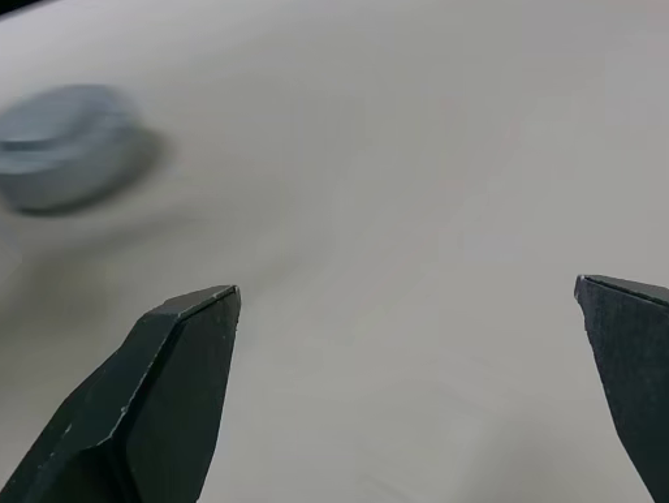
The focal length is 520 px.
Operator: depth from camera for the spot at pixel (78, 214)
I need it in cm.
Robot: 28 centimetres
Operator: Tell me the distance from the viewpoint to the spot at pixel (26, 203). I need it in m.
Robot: 0.29 metres
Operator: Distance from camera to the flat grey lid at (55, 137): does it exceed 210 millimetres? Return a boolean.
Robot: True
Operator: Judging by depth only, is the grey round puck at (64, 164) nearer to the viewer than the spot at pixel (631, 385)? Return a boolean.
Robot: False
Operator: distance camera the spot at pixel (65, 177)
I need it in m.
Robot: 0.28 metres
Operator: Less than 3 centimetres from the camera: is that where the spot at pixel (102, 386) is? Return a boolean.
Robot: False
